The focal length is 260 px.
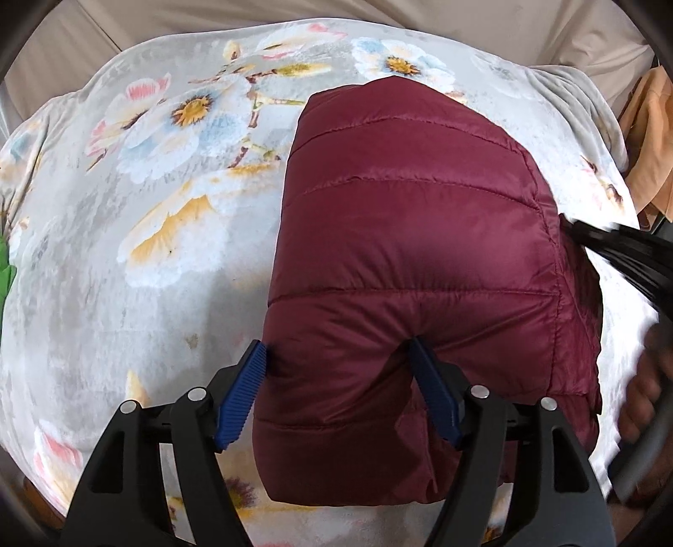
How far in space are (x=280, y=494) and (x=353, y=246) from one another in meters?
0.131

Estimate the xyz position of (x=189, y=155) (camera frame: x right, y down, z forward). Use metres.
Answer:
(-0.175, -0.142, 0.252)

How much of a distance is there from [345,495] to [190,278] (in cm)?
19.4

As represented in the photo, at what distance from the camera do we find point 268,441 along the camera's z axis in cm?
10.7

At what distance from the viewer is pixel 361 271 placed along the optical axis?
0.114m

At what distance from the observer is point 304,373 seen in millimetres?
107

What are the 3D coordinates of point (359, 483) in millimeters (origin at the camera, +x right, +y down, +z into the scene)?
(10, 90, 85)

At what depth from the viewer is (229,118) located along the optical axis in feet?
0.898

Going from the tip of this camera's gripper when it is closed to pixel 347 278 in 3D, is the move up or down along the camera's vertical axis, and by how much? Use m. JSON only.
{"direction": "up", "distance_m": 0.033}

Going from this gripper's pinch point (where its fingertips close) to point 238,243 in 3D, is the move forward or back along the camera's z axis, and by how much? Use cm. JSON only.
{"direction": "forward", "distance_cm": 7.7}

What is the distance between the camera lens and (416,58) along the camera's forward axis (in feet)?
1.011

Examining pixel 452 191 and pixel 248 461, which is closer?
pixel 452 191

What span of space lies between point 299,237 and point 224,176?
0.164 metres

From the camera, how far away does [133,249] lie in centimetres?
20.9

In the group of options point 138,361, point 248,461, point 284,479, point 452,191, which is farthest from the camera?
point 138,361

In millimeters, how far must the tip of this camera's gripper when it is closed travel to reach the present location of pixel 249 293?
92

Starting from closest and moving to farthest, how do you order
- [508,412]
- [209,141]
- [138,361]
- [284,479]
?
[508,412], [284,479], [138,361], [209,141]

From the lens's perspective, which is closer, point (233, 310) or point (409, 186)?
point (409, 186)

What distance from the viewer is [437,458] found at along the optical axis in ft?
0.294

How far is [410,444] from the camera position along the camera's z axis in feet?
0.302

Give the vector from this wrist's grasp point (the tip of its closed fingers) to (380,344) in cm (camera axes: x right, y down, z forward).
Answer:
(1.9, -0.4, -2.3)

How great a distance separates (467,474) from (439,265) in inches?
3.53

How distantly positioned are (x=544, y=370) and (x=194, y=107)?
475 millimetres

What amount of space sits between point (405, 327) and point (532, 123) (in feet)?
1.478

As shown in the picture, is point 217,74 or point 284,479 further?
point 217,74

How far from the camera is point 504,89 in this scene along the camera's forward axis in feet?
1.022

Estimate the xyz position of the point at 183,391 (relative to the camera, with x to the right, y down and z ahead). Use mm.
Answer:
(-123, 95, 168)
